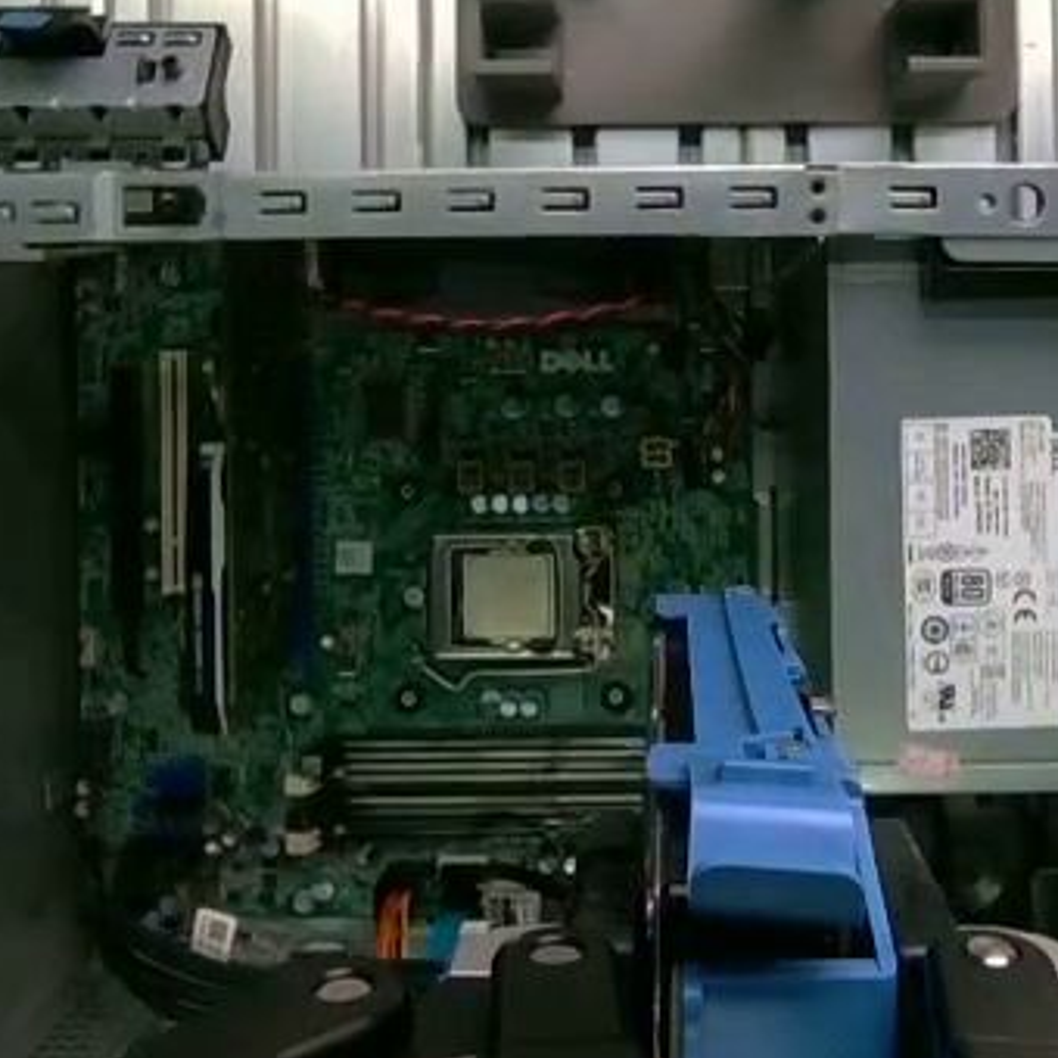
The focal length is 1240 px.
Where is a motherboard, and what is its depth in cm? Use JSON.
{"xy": [493, 518], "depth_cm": 44.0}
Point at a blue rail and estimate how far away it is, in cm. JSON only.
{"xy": [754, 810], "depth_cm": 12.9}
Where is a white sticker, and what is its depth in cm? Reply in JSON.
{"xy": [987, 552], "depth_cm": 30.5}
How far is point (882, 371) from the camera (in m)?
0.305
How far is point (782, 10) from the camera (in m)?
0.453
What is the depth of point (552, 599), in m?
0.438
